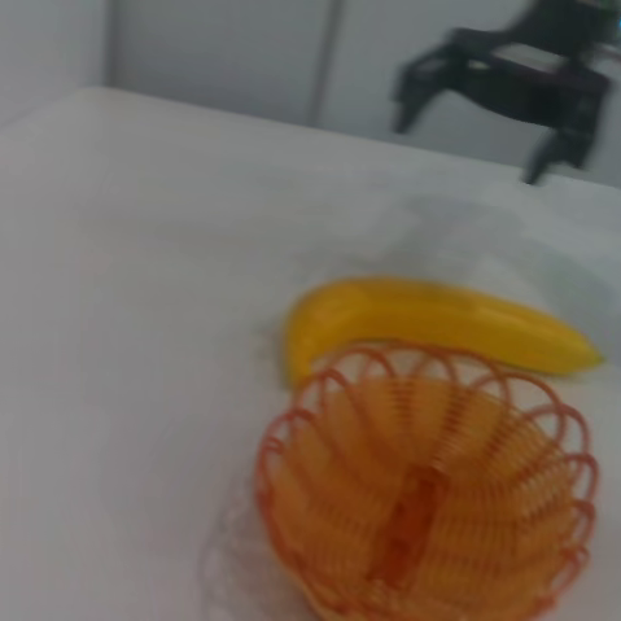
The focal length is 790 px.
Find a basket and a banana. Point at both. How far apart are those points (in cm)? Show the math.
Basket: pixel (276, 466), depth: about 31.5 cm
Banana: pixel (428, 316), depth: about 45.0 cm
Gap in the image plane: about 11.4 cm
Depth gap = 45.0 - 31.5 = 13.5 cm
Straight-line distance = sqrt(gap in the image plane^2 + depth gap^2) = sqrt(11.4^2 + 13.5^2) = 17.7 cm
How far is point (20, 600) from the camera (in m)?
0.292
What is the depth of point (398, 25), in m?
0.756
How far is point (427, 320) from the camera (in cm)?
45.0
